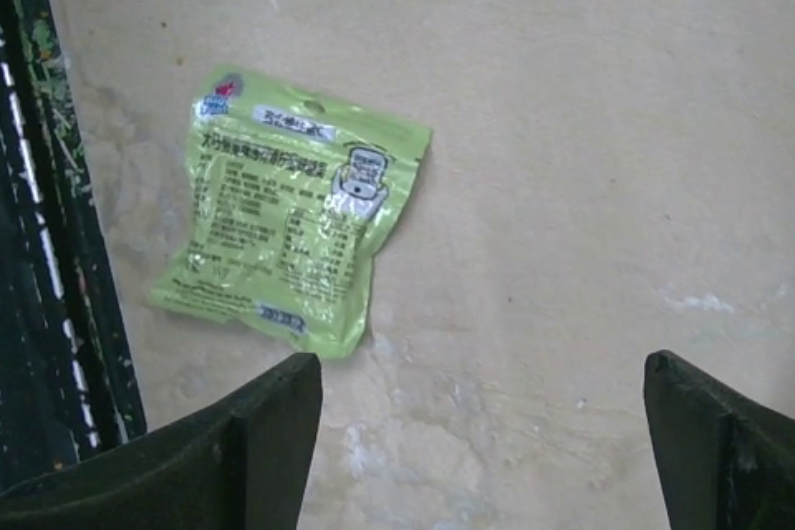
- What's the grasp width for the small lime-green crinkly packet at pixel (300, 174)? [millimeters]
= 76
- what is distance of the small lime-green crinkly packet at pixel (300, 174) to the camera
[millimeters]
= 249
